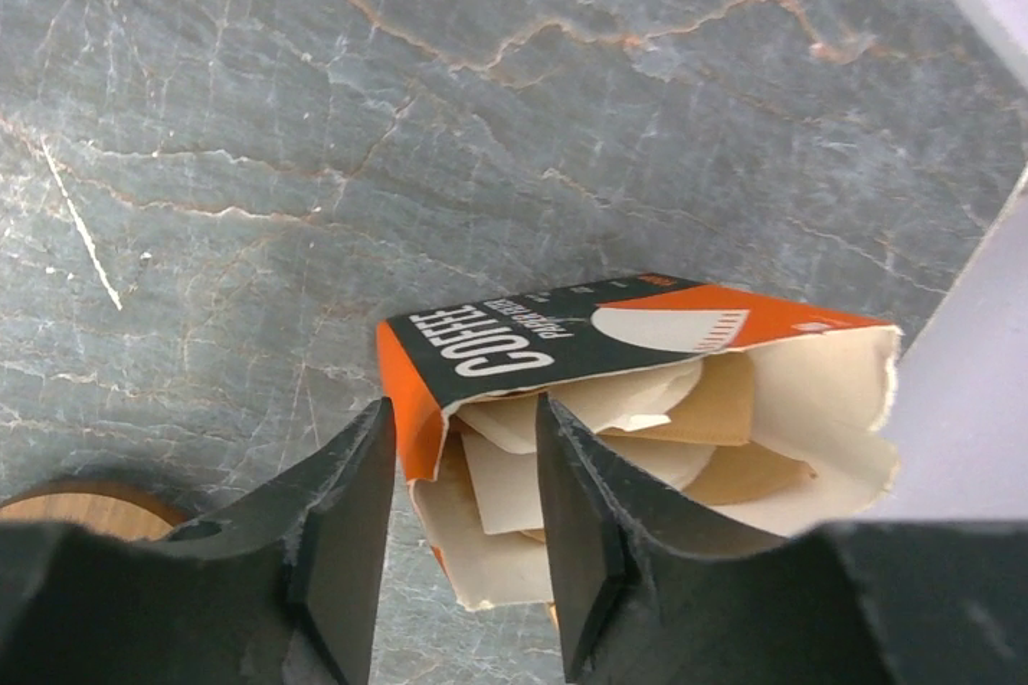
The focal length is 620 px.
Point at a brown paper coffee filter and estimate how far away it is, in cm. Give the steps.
Location: (747, 472)
Edges: (696, 478), (810, 466)
Span in pixels = √((810 - 696)² + (478 - 466)²) = 115 px
Physical span ≈ 3.3 cm
Distance = focal length · physical span / span in pixels = 620 · 3.3 / 115 = 17.8 cm
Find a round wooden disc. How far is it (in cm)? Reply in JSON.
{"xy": [117, 511], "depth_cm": 23.7}
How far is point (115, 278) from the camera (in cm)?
24.5
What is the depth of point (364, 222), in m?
0.262
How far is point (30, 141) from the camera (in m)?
0.229
